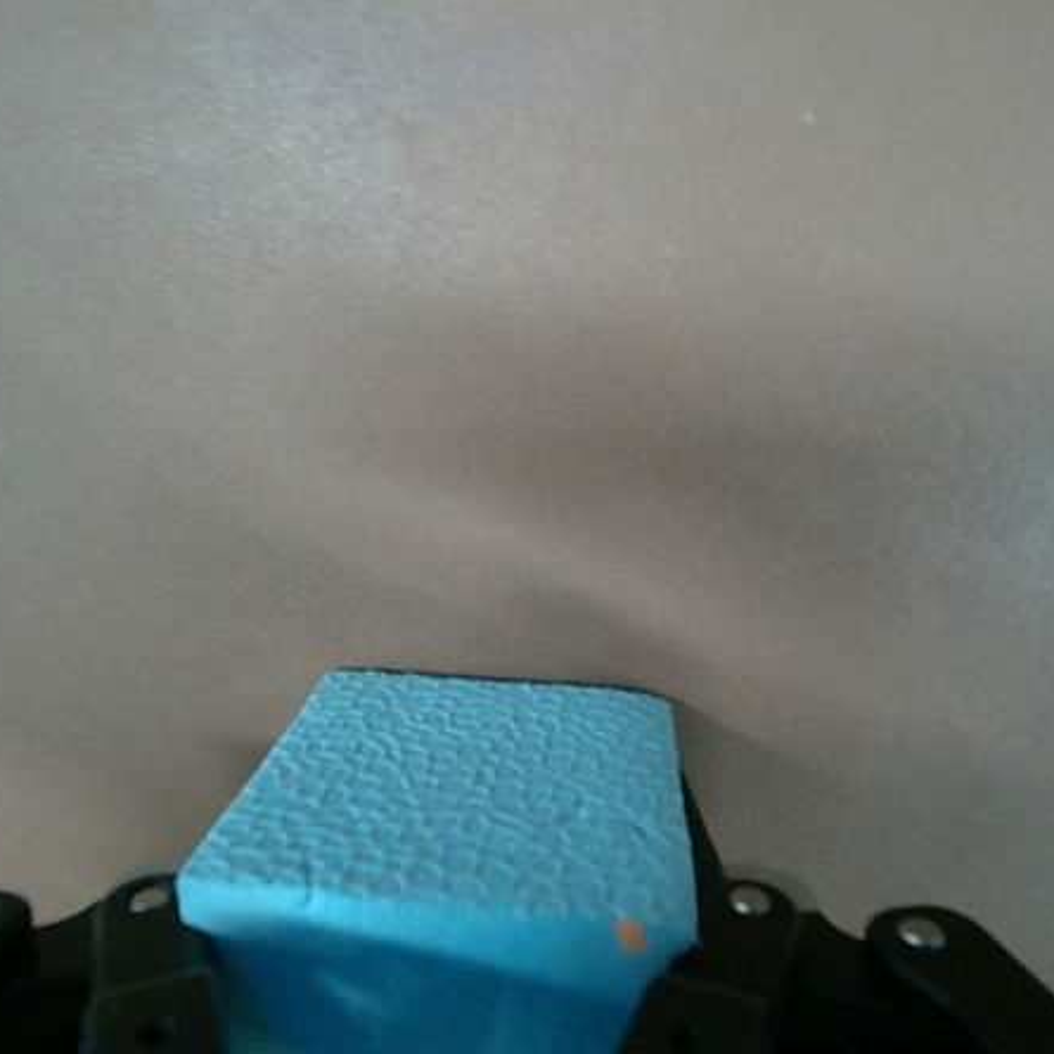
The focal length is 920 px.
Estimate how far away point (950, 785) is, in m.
0.157
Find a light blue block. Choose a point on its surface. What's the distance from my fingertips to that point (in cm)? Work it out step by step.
Where the fingertips would meet: at (482, 842), depth ≈ 16.4 cm
Light blue block: at (451, 865), depth ≈ 10.4 cm
Ahead = object depth - fingertip depth = 10.4 - 16.4 = -6.0 cm
Right of the fingertips ≈ 0.0 cm
Down from the fingertips ≈ -2.0 cm
Straight-line distance = √(ahead² + right² + down²) = √((-6.0)² + 0.0² + (-2.0)²) = 6.3 cm
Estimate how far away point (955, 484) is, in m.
0.146
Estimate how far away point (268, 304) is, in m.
0.148
